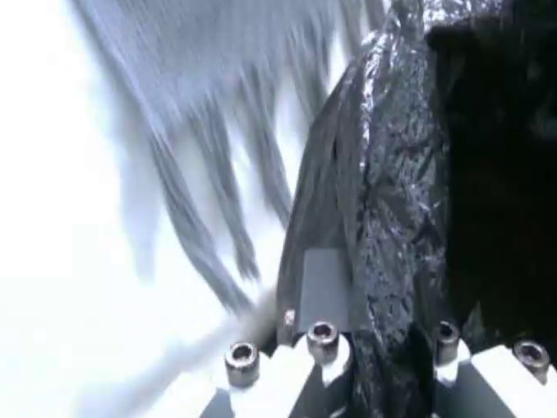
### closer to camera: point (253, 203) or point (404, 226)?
point (404, 226)

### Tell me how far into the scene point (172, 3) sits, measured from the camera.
~0.261 metres

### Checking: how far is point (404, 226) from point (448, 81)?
~0.054 metres

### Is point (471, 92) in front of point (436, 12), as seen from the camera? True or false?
false

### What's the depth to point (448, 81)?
~0.132 metres

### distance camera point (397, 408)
~0.093 metres

